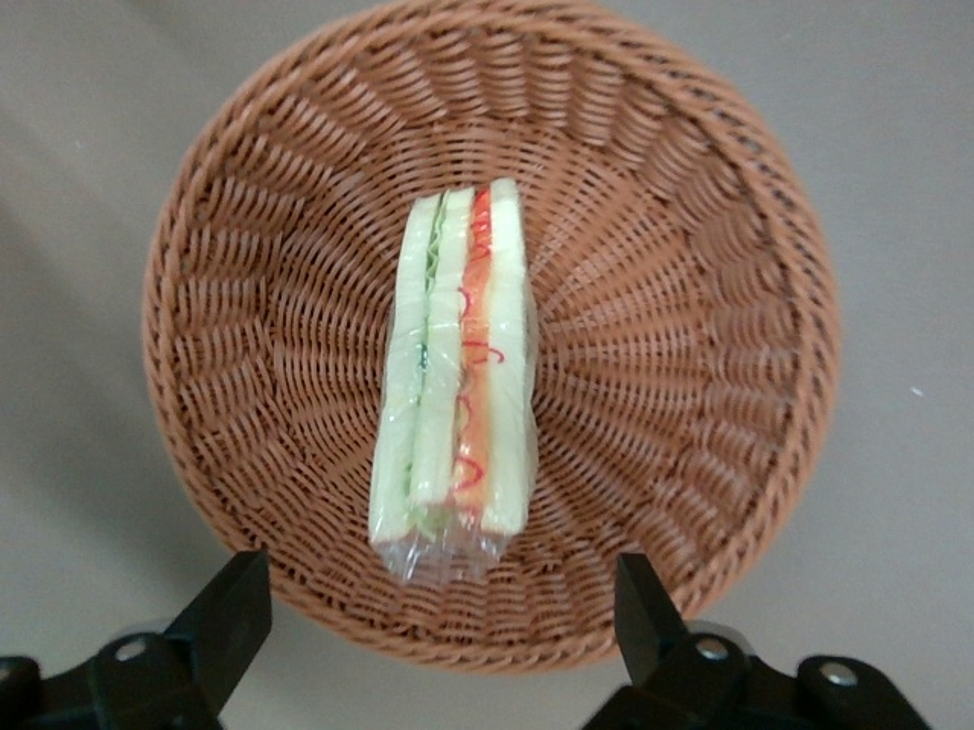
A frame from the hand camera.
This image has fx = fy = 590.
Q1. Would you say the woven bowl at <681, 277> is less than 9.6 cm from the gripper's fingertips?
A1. no

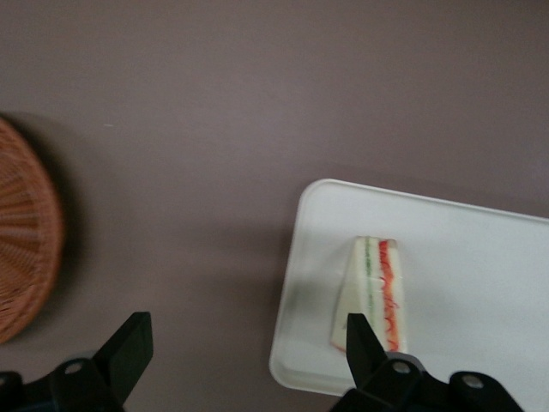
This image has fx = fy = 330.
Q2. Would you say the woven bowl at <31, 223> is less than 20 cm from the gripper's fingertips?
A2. no

